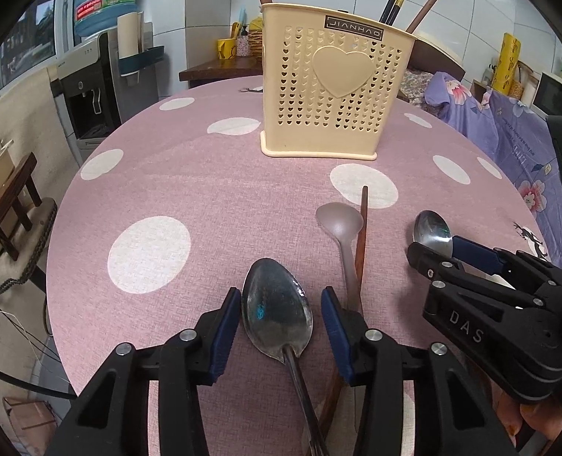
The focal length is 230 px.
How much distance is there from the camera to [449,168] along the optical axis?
0.260 meters

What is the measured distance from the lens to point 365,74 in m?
0.159

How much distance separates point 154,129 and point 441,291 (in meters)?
0.369

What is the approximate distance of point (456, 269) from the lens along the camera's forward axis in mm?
92

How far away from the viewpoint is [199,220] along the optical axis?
6.48 inches

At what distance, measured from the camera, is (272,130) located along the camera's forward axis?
20.6 cm

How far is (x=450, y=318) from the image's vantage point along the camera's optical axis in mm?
69

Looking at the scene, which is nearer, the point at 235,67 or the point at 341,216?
the point at 341,216

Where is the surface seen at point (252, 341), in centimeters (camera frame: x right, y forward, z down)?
(-1.5, 10.8, 6.0)

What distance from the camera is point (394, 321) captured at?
120 millimetres

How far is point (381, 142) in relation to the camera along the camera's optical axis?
0.906 ft

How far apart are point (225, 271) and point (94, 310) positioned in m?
0.102

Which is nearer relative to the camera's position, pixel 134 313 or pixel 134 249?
pixel 134 313

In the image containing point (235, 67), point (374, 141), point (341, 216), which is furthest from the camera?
point (235, 67)

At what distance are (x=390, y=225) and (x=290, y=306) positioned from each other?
11.3cm

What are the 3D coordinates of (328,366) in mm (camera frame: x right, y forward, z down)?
(25, 104, 74)

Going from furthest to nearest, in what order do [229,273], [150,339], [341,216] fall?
1. [341,216]
2. [229,273]
3. [150,339]

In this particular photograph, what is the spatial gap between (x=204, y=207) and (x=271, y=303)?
3.96 inches

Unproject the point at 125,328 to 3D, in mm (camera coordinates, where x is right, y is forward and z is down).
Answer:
(-96, 105, 61)

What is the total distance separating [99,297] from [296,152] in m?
0.219

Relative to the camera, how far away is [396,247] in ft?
0.520

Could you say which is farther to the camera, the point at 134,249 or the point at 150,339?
the point at 134,249

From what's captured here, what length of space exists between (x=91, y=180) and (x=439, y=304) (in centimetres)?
33.4
